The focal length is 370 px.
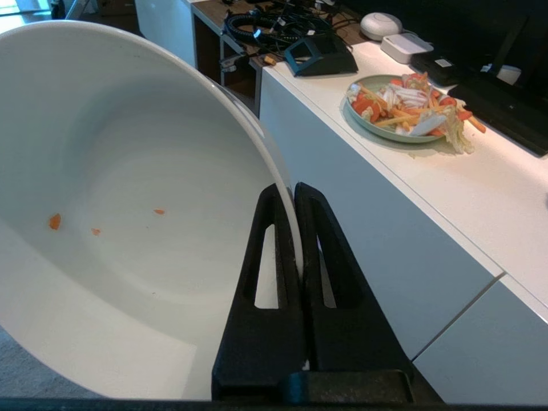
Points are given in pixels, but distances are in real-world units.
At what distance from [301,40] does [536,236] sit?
56.0cm

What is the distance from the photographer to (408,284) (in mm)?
618

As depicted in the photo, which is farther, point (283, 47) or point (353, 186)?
point (283, 47)

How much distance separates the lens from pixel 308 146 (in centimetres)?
72.8

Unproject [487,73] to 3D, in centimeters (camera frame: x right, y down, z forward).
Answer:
(43.2, -26.6, 75.7)

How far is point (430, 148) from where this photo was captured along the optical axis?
2.062ft

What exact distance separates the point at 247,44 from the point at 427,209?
0.54m

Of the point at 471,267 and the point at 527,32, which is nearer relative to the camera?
the point at 471,267

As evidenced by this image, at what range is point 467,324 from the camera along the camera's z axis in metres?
0.54

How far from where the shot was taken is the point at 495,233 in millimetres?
521

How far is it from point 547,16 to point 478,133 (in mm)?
237

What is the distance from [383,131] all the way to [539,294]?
313 millimetres

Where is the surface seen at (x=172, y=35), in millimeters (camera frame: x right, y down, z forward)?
(-350, -587, 1263)

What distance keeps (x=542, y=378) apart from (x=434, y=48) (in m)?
0.69

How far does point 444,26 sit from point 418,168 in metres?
0.45

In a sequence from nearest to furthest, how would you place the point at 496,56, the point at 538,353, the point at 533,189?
the point at 538,353, the point at 533,189, the point at 496,56

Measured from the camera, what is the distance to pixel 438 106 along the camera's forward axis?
0.63 m

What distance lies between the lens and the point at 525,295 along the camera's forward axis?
45.7 cm

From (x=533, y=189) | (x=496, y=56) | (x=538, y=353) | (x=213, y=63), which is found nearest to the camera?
(x=538, y=353)

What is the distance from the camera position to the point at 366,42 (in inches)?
34.95

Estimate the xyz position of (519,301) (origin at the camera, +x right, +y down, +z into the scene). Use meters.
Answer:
(0.300, 0.117, 0.456)

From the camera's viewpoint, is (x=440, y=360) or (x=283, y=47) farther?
(x=283, y=47)

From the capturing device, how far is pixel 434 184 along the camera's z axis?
576 millimetres
